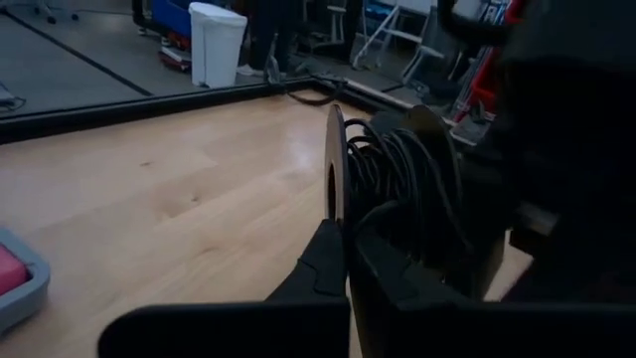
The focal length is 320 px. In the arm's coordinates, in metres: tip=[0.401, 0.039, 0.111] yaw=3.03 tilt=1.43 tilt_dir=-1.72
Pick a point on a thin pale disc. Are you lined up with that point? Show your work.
Thin pale disc: pixel (336, 163)
Where the gripper would land if lowered vertically: (350, 238)
Gap right in the image ≈ -0.010 m
Gap up in the image ≈ 0.017 m
Image right, in the arm's axes = (cos(yaw), sin(yaw)) = (cos(3.03), sin(3.03)) = (-0.994, 0.111)
Image up, in the arm's axes = (-sin(yaw), cos(yaw)) = (-0.111, -0.994)
Move = gap right × image right + gap up × image up = -0.010 × (-0.994, 0.111) + 0.017 × (-0.111, -0.994) = (0.008, -0.018) m
Goal = tip + move = (0.401, 0.039) + (0.008, -0.018) = (0.409, 0.021) m
Distance to move = √(0.008² + (-0.018)²) = 0.01970 m
Lined up (within 0.02 m)? 0.01970 < 0.02, so yes
